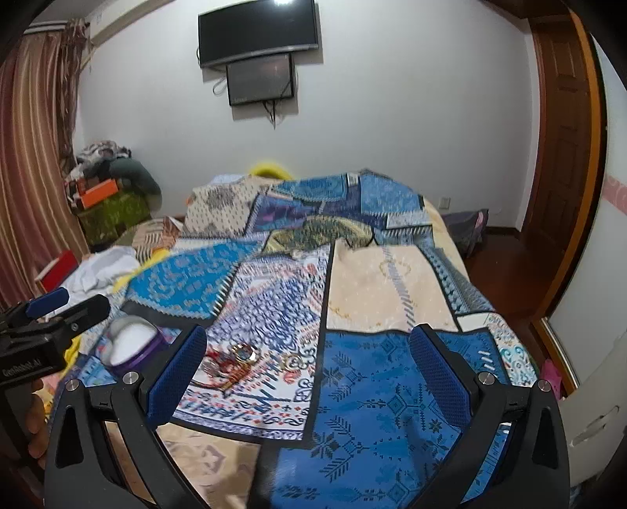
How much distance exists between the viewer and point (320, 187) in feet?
2.795

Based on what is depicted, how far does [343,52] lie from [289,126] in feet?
1.984

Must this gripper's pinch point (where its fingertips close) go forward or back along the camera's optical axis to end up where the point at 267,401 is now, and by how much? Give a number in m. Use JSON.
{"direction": "forward", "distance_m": 0.049}

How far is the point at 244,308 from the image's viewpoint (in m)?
0.276

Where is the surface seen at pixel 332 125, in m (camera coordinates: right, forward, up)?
(0.162, 1.314, 0.813)

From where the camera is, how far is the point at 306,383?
0.194 metres

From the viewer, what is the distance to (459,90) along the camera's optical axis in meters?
1.054

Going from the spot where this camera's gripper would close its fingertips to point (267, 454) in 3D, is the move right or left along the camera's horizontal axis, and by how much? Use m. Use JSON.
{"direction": "left", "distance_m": 0.026}

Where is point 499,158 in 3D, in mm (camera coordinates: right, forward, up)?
(1445, 1259, 754)

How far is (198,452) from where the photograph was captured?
0.397ft

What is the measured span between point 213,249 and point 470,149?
5.654 ft

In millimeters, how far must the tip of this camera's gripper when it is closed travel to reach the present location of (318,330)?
125

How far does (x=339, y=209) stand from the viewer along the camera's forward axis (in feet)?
2.336

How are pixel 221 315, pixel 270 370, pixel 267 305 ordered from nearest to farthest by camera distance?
pixel 270 370
pixel 267 305
pixel 221 315

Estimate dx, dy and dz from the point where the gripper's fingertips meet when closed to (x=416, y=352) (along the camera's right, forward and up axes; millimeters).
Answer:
(50, -32, -7)

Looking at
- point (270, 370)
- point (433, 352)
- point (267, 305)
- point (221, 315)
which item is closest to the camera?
point (433, 352)

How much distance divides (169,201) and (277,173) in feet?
2.948

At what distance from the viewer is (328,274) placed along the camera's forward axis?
1.107 ft

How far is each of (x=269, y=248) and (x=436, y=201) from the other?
4.901ft

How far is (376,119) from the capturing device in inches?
49.74

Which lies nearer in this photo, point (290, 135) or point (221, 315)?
point (221, 315)

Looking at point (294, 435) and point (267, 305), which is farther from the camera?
point (267, 305)

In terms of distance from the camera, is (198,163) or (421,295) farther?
(198,163)

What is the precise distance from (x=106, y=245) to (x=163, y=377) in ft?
6.156

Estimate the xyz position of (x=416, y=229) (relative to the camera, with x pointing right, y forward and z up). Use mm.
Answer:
(281, 566, 76)

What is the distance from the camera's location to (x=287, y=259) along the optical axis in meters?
0.420

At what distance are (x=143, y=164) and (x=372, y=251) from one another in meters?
1.866
